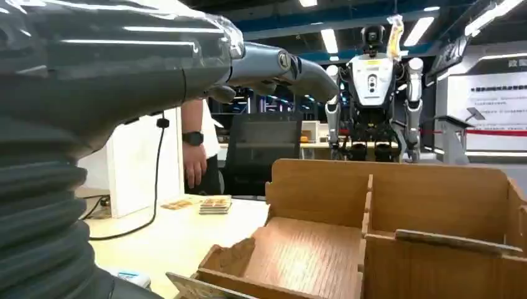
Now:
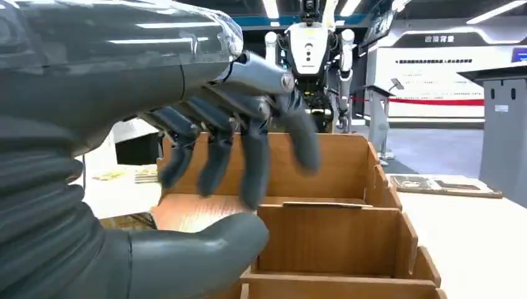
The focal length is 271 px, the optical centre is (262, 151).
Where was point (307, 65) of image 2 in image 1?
[371, 96]
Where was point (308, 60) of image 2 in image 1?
[372, 91]
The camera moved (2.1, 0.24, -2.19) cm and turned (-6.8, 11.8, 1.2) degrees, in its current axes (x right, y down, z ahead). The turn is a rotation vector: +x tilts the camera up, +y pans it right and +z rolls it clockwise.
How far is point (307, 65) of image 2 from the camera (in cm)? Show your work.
Match in image 1: (371, 96)
Lens distortion: small
With the camera's turn undone = (371, 96) rotated by (6.8, -11.8, -1.2) degrees = (311, 64)
Disparity in x = 311 − 307 = 4 px, too small to triangulate
Estimated depth ≈ 173.6 cm
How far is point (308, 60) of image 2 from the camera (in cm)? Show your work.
Match in image 1: (372, 91)
Lens distortion: small
With the camera's turn undone = (372, 91) rotated by (6.8, -11.8, -1.2) degrees = (312, 59)
Disparity in x = 312 − 308 = 4 px, too small to triangulate
Estimated depth ≈ 173.4 cm
